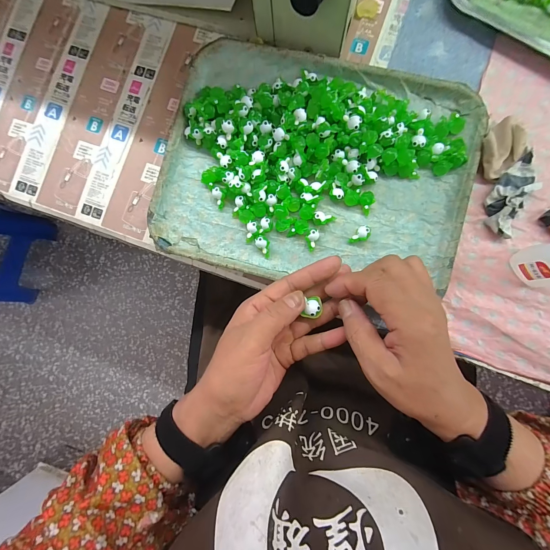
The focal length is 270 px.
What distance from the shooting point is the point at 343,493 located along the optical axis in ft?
0.68

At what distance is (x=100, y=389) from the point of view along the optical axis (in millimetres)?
1132

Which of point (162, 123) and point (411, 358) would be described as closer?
point (411, 358)

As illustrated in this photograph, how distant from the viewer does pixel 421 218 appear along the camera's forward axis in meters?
0.31

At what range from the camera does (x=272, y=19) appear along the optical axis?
305 mm

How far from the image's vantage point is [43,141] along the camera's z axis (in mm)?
361

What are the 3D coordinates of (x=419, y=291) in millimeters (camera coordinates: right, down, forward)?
(113, 13, 214)

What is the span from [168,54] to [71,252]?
1.11 meters

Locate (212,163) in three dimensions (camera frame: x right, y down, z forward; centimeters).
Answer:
(-7.6, -13.6, 33.3)

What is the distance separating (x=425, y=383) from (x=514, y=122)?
1.008 feet

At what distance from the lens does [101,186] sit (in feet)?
1.15

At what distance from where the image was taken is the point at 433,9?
0.33m

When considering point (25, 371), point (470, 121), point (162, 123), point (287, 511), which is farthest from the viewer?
point (25, 371)

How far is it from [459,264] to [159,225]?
351 mm

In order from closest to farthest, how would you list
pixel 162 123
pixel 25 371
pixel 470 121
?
pixel 470 121, pixel 162 123, pixel 25 371

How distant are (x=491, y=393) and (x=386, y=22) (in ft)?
3.70

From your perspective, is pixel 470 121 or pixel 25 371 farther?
pixel 25 371

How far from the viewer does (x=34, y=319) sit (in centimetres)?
118.3

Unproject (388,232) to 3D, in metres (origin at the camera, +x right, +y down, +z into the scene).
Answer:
(0.131, -0.049, 0.316)

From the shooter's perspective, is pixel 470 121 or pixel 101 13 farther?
pixel 101 13

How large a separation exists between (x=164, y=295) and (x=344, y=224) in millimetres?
964

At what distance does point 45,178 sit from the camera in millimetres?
363

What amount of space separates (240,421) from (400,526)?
13.1cm
